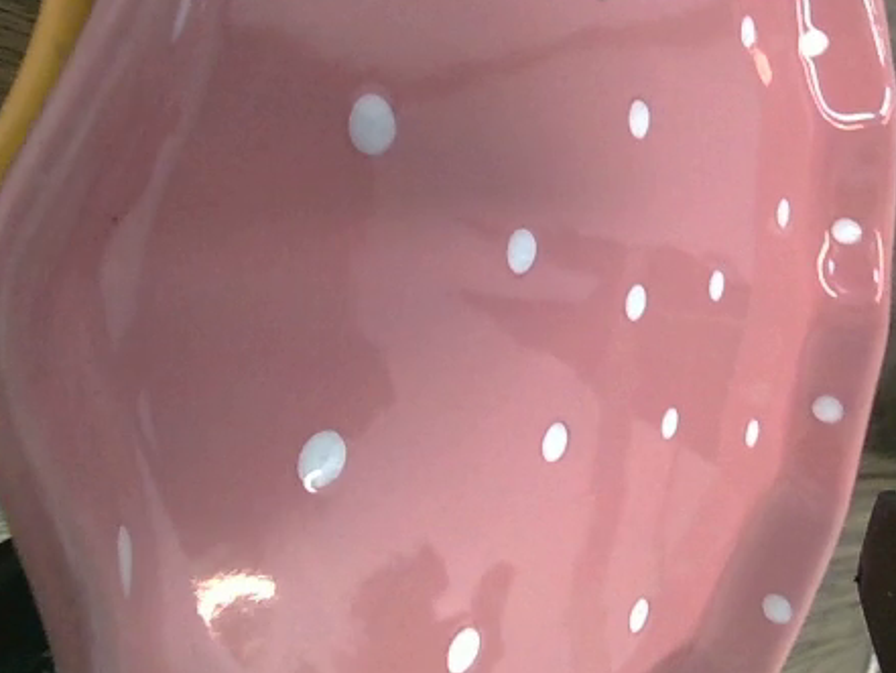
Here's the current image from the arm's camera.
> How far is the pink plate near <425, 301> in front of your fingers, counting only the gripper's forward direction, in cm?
5.1 cm from the fingertips.
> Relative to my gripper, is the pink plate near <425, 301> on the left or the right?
Left for the pink plate near <425, 301>.
